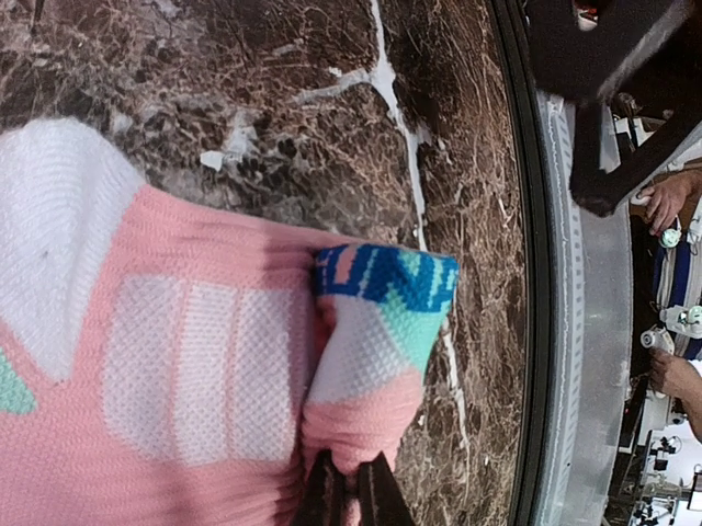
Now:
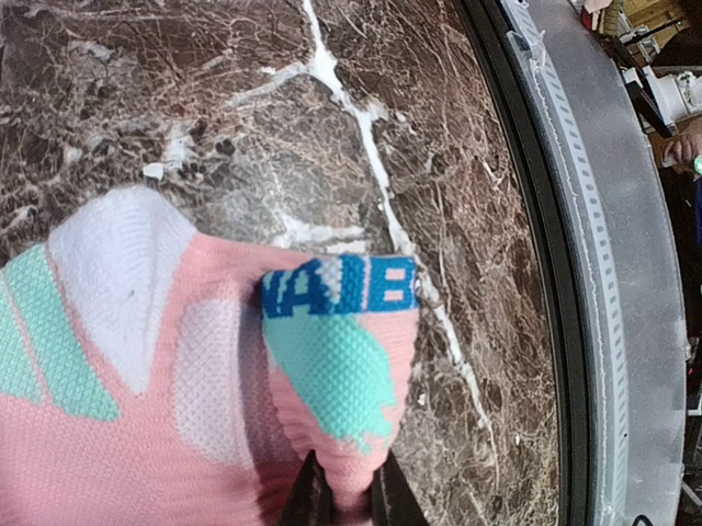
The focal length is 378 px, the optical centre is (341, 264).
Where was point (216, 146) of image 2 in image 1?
[278, 144]
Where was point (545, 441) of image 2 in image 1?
[506, 463]
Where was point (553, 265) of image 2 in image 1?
[537, 303]
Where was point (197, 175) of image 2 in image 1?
[257, 174]
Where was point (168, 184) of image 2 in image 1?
[226, 178]
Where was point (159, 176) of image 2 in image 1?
[217, 168]
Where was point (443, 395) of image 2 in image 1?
[438, 416]
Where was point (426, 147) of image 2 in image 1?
[457, 178]
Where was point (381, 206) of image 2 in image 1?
[415, 232]
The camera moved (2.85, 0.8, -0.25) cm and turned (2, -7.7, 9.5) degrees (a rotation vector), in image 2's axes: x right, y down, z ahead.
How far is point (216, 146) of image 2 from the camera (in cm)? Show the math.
In image 1: (278, 144)
Lens distortion: too large to triangulate
Depth by eye ≈ 10.4 cm
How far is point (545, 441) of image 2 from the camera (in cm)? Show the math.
In image 1: (506, 463)
Lens distortion: too large to triangulate
Depth by eye ≈ 16.7 cm
